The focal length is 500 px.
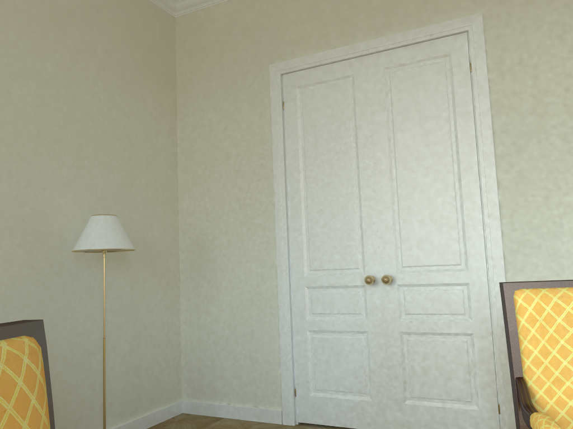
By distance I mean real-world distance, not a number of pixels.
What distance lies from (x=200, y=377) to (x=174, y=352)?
30cm

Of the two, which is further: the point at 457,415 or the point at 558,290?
the point at 457,415

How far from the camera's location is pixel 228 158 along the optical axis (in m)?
4.16

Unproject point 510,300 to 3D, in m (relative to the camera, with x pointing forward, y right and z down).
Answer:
(1.76, 0.79, 0.30)

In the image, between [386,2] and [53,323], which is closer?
[53,323]

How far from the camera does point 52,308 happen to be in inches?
124

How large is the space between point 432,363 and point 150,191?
8.22ft

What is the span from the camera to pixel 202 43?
14.4 feet

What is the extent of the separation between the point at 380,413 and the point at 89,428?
6.46 feet

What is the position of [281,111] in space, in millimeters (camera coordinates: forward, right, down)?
(3951, -38, -818)

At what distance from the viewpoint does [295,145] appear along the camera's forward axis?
3900 millimetres

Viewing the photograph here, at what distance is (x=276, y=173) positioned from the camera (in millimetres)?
3925

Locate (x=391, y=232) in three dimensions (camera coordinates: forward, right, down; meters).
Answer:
(3.50, 0.74, 0.13)

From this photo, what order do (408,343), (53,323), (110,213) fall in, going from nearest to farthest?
(53,323), (408,343), (110,213)

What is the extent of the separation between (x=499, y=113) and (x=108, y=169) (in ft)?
9.04

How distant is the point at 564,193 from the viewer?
3040 mm

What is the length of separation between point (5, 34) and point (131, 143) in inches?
45.0

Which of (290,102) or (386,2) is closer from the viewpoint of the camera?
(386,2)

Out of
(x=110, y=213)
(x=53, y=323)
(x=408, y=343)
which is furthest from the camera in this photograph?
(x=110, y=213)

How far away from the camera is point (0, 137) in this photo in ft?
9.59

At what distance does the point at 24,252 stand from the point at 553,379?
2835 mm

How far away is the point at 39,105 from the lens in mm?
3180

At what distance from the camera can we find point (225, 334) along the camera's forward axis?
404 centimetres
